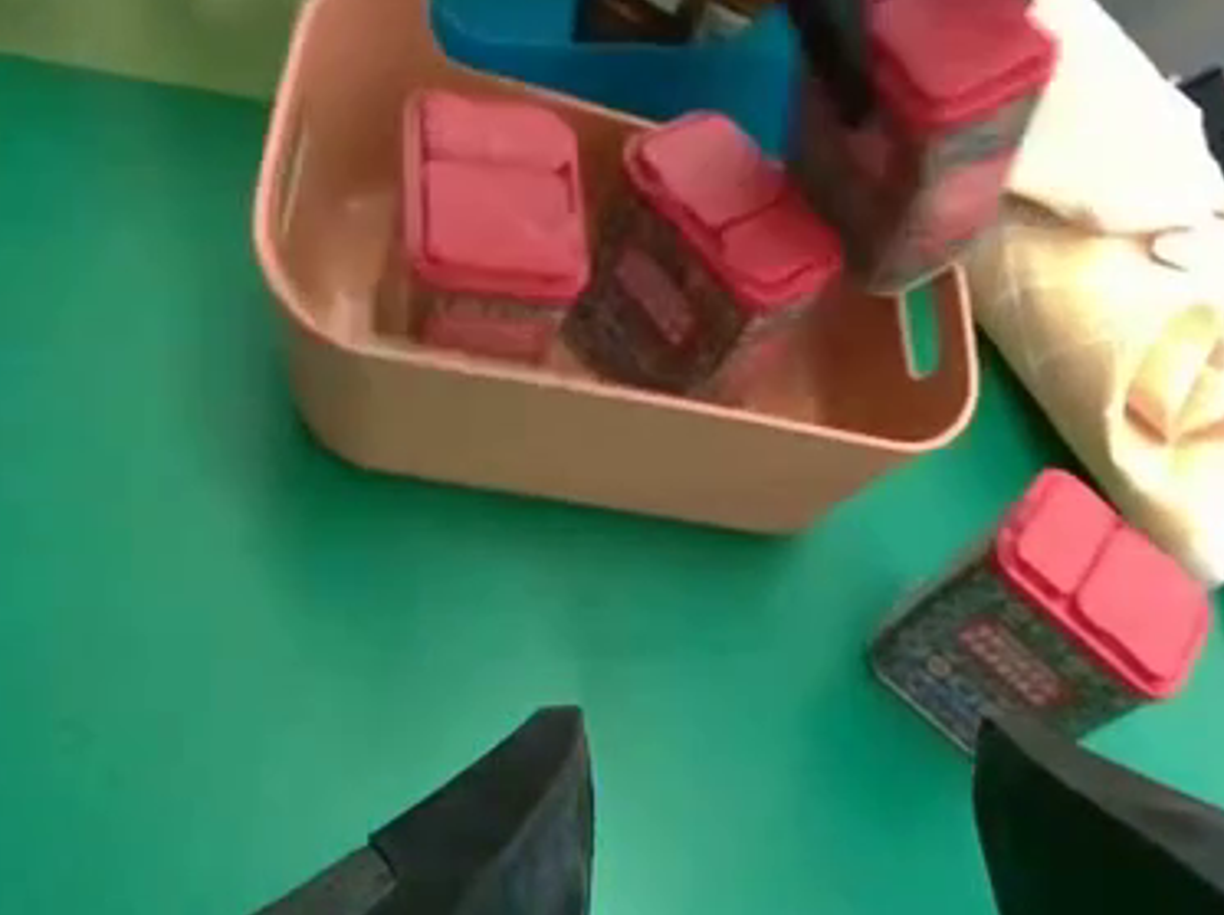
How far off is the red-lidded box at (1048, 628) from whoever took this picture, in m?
Roughly 0.299 m.
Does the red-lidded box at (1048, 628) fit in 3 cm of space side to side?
no
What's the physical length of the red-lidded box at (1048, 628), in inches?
3.5 in, roughly.
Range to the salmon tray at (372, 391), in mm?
About 273 mm from the camera.
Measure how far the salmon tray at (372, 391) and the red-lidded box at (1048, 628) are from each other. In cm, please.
Looks like 19.5 cm.
